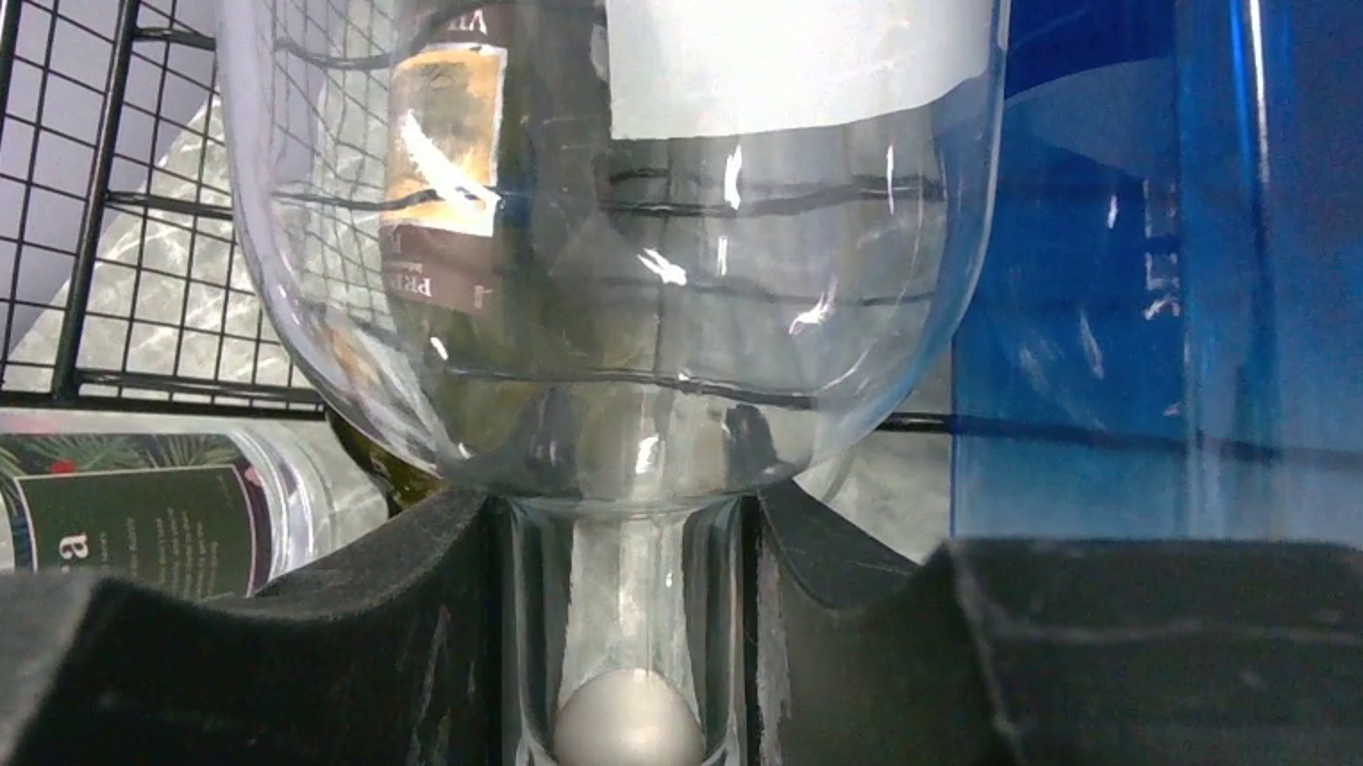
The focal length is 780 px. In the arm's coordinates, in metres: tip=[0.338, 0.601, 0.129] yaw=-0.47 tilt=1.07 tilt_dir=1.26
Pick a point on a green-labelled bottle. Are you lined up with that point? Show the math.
Green-labelled bottle: pixel (131, 513)
Going straight down, the gripper lands at: (639, 445)
Gap right in the picture ≈ -0.161 m
Gap up in the picture ≈ -0.014 m
Picture right, in the arm's axes = (cos(yaw), sin(yaw)) = (cos(-0.47), sin(-0.47)) = (0.892, -0.453)
Picture up, in the arm's axes = (-sin(yaw), cos(yaw)) = (0.453, 0.892)
Move = gap right · picture right + gap up · picture up = -0.161 · (0.892, -0.453) + (-0.014) · (0.453, 0.892) = (-0.150, 0.060) m
Target = tip + move = (0.338, 0.601) + (-0.150, 0.060) = (0.188, 0.661) m
Distance to move = √((-0.150)² + 0.060²) = 0.162 m
Lined up (within 0.02 m)? 0.162 ≥ 0.02, so no
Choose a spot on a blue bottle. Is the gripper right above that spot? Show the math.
Blue bottle: pixel (1149, 281)
Going straight down, the gripper lands at: (639, 445)
Gap right in the picture ≈ 0.118 m
Gap up in the picture ≈ 0.050 m
Picture right, in the arm's axes = (cos(yaw), sin(yaw)) = (cos(-0.47), sin(-0.47)) = (0.892, -0.453)
Picture up, in the arm's axes = (-sin(yaw), cos(yaw)) = (0.453, 0.892)
Move = gap right · picture right + gap up · picture up = 0.118 · (0.892, -0.453) + 0.050 · (0.453, 0.892) = (0.128, -0.009) m
Target = tip + move = (0.338, 0.601) + (0.128, -0.009) = (0.466, 0.592) m
Distance to move = √(0.128² + (-0.009)²) = 0.128 m
Lined up (within 0.02 m)? 0.128 ≥ 0.02, so no
